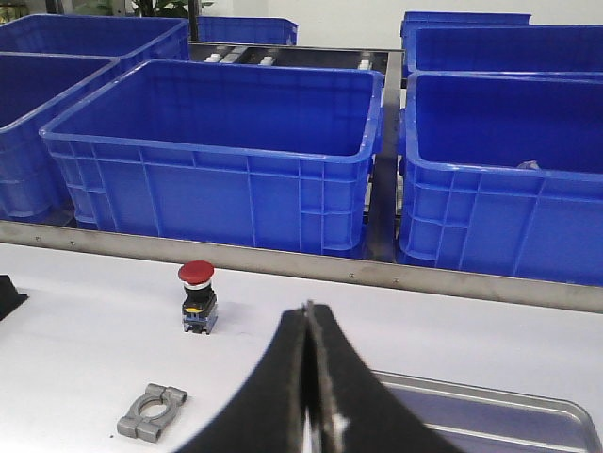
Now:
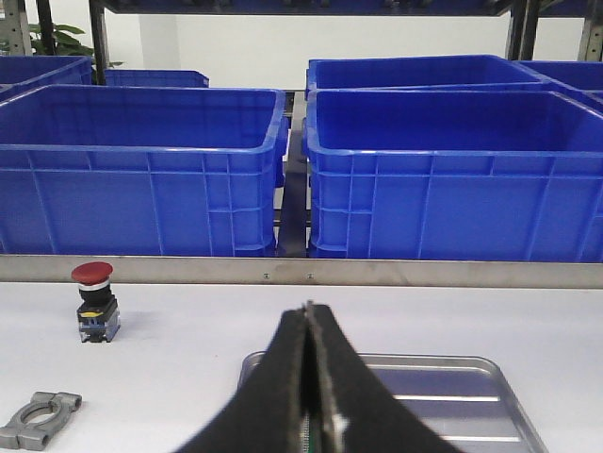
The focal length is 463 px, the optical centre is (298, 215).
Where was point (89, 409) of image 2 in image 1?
[193, 404]
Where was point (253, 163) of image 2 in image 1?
[349, 170]
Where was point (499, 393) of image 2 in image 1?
[587, 445]
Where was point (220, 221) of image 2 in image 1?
[312, 221]
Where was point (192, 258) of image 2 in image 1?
[282, 252]
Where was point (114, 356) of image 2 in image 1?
[213, 350]
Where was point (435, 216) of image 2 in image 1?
[538, 236]
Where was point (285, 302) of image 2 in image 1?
[370, 307]
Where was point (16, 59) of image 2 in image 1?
[119, 21]
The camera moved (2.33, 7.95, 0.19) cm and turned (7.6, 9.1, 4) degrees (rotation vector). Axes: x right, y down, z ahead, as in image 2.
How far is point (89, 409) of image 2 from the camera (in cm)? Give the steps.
In image 1: (193, 404)
Lens distortion: small
Corrected for the turn = (193, 404) rotated by (-7.6, -9.1, -4) degrees = (119, 503)
Parallax in y = 503 - 409 = 94 px
Pixels from centre = 503 - 215 = 288 px
Depth = (focal length * move down - pixels from centre * move ahead) / parallax = (463 * 7.95 - 288 * 0.19) / 94 = (3680.85 - 54.72) / 94 = 3626.13 / 94 = 38.6 cm
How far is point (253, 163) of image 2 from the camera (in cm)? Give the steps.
In image 1: (349, 170)
Lens distortion: small
Corrected for the turn = (349, 170) rotated by (-7.6, -9.1, -4) degrees = (274, 231)
Parallax in y = 231 - 163 = 68 px
Pixels from centre = 231 - 215 = 16 px
Depth = (focal length * move down - pixels from centre * move ahead) / parallax = (463 * 7.95 - 16 * 0.19) / 68 = (3680.85 - 3.04) / 68 = 3677.81 / 68 = 54.1 cm
